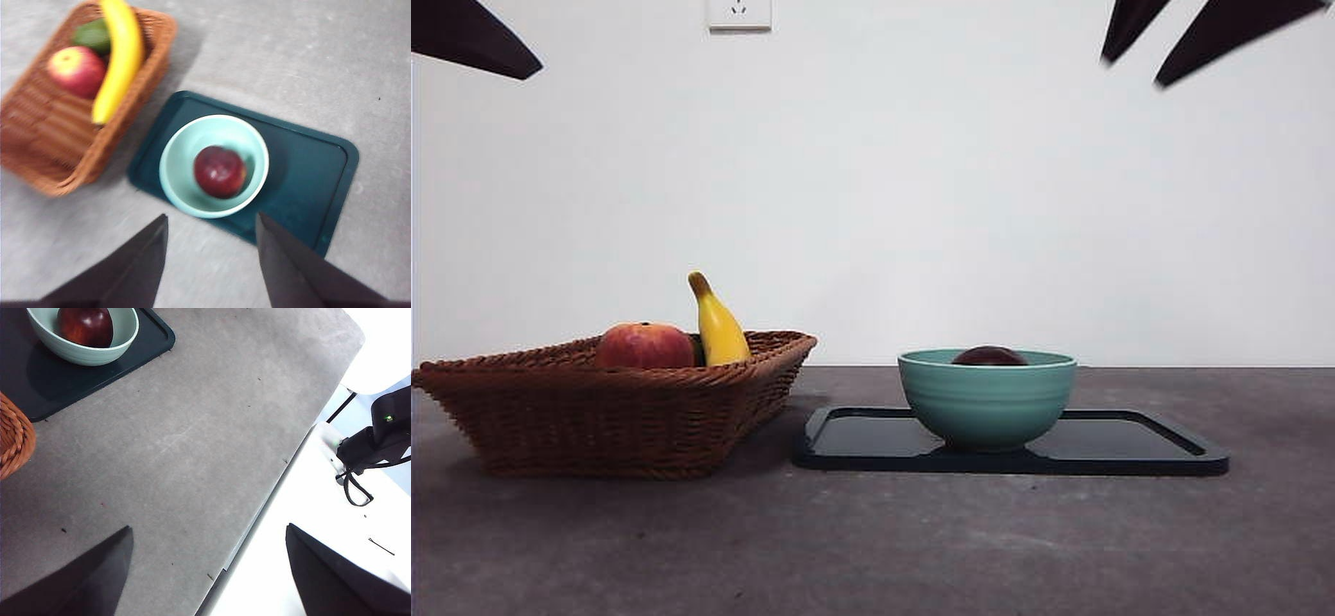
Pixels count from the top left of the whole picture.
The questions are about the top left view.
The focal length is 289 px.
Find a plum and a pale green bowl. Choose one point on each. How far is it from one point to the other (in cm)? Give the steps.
Plum: pixel (220, 171), depth ≈ 31.3 cm
Pale green bowl: pixel (176, 176), depth ≈ 34.3 cm
Offset in the image plane ≈ 5.2 cm
Depth offset = 34.3 − 31.3 = 3.0 cm
Straight-line distance = √(offset in the image plane² + depth offset²) = √(5.2² + 3.0²) = 6.0 cm
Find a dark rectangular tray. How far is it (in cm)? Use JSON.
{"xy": [308, 186], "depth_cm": 34.4}
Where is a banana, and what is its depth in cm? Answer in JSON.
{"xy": [119, 57], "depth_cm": 40.7}
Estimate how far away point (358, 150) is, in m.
0.352
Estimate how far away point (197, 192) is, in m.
0.354
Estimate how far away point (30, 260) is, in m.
0.378
